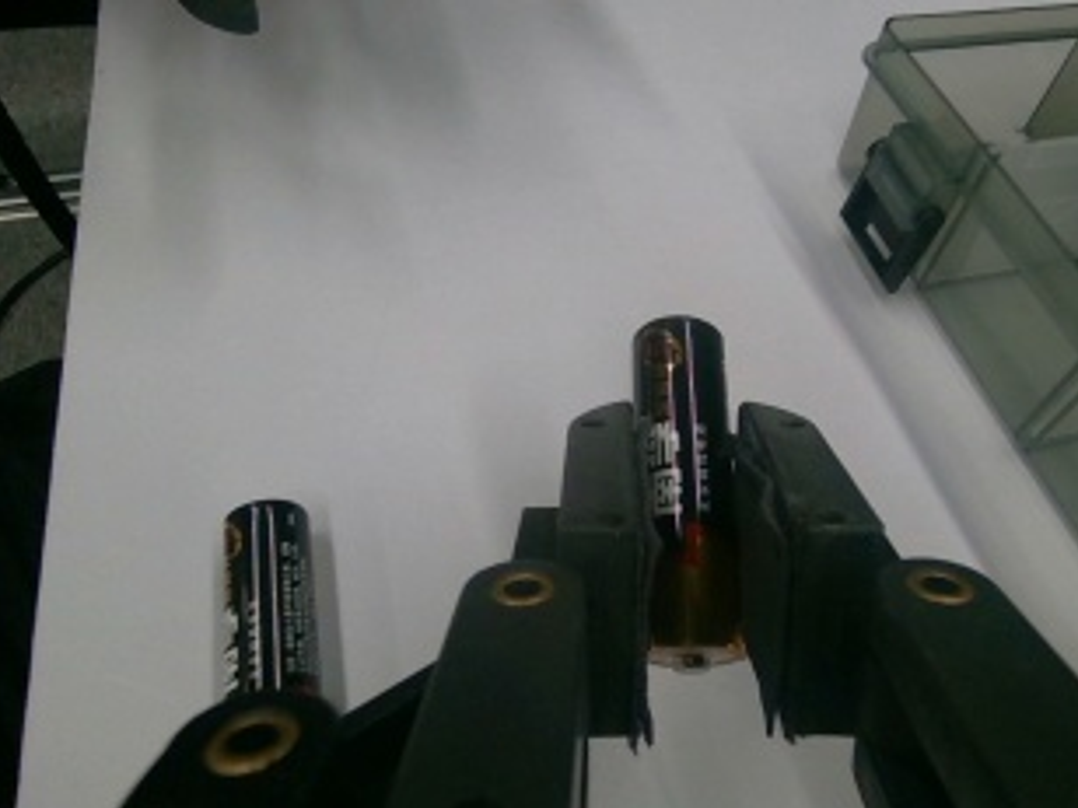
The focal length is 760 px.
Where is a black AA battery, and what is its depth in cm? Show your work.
Position in the image: (271, 620)
Endpoints: (225, 598), (313, 598)
Size in the image = 313 − 225 = 88 px
Physical size ≈ 1.4 cm
Distance = focal length × physical size ÷ size in the image = 760 × 1.4 ÷ 88 = 12.1 cm
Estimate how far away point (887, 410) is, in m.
0.171
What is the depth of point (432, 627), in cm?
13.6
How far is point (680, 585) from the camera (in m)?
0.089
